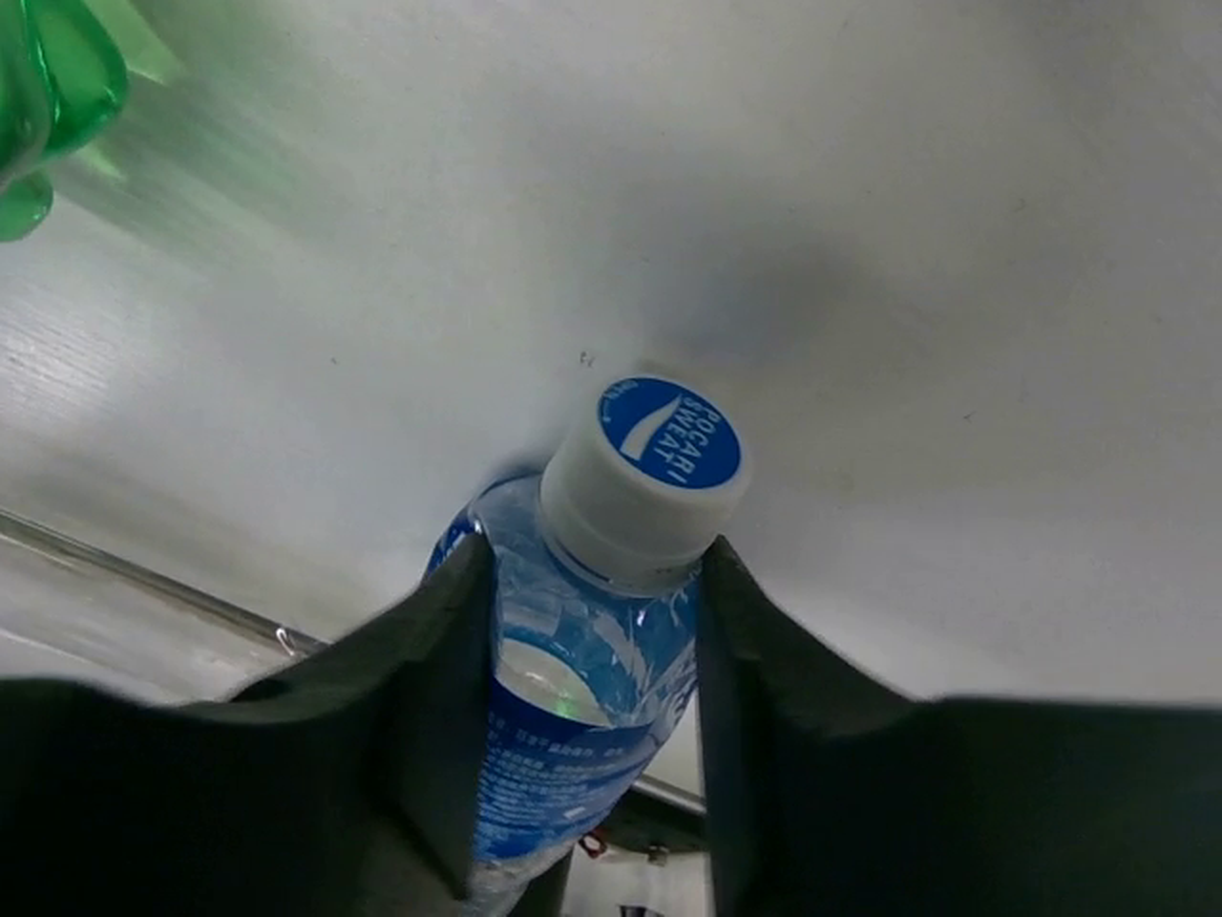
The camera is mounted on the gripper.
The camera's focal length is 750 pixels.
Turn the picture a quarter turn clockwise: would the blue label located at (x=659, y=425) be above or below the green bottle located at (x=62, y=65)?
below

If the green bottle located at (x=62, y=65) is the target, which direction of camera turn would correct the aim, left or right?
left

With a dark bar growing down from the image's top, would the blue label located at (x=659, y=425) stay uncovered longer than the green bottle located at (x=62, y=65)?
yes

